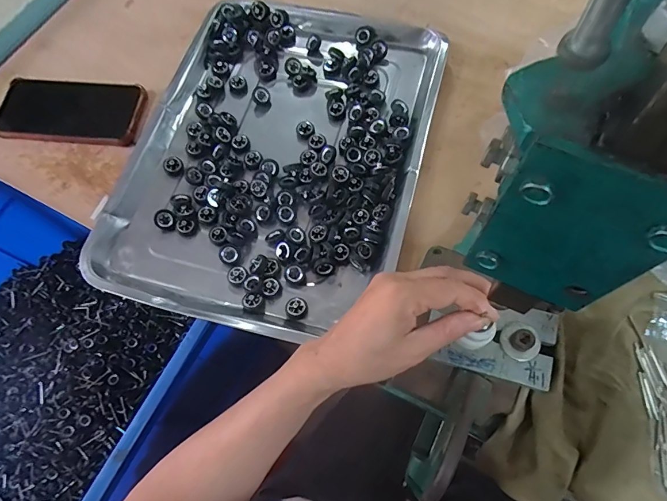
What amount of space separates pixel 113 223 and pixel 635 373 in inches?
19.04

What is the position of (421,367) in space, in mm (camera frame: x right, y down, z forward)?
(70, 93, 317)

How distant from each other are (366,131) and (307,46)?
0.144m

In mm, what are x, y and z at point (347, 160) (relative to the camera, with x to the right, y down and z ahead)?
(15, -90, 429)

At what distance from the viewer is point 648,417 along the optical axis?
31.2 cm

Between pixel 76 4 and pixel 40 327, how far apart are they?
1.649 ft

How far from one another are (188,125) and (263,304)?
0.730ft

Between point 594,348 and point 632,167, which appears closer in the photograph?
point 632,167

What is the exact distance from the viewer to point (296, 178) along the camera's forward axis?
42.5 cm

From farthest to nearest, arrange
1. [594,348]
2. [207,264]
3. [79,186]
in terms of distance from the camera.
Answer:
1. [79,186]
2. [207,264]
3. [594,348]

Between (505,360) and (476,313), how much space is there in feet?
0.238

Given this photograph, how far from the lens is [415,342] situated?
0.842 ft

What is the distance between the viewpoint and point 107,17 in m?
0.565

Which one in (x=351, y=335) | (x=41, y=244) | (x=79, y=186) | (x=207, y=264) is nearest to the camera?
(x=351, y=335)

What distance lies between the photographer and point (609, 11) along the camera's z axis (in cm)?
9.1

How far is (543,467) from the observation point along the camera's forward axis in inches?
11.41

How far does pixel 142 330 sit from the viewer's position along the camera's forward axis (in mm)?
690

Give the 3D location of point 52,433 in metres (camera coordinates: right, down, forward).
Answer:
(-0.416, 0.272, 0.596)

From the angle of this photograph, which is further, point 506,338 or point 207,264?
point 207,264

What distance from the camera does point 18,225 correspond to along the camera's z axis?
742 mm

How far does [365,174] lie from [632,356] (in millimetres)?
283

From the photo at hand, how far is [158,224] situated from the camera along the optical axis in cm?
40.6

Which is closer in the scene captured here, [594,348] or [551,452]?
[551,452]
